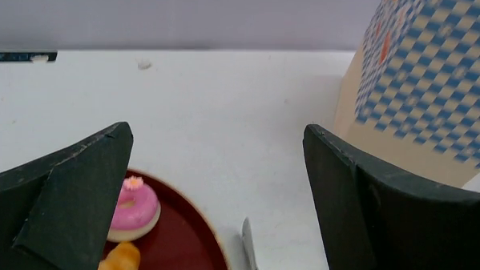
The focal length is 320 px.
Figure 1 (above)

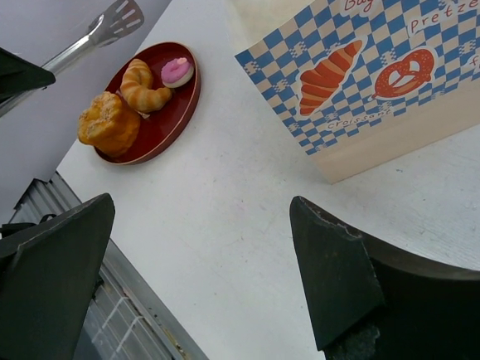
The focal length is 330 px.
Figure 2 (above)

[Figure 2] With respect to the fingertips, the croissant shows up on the right side of the frame.
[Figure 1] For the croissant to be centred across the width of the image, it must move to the right.
